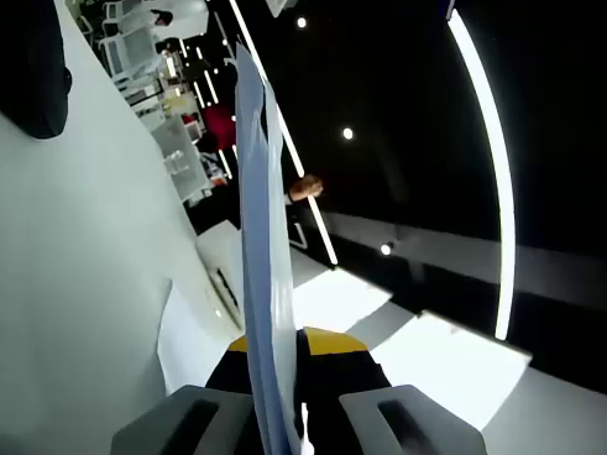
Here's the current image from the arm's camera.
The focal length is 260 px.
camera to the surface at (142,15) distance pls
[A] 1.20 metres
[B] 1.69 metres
B

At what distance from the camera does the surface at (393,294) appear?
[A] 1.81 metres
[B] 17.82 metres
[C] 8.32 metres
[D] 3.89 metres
D

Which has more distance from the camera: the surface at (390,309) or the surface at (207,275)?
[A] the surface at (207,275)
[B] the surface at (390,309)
B

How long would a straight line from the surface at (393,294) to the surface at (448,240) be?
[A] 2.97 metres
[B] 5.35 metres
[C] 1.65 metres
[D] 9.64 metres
C

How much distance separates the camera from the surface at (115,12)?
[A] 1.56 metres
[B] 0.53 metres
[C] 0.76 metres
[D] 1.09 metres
A

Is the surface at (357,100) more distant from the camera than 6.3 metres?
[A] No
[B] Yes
A

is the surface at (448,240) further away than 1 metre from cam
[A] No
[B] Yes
B

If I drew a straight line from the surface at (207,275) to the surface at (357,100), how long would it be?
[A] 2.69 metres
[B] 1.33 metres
A

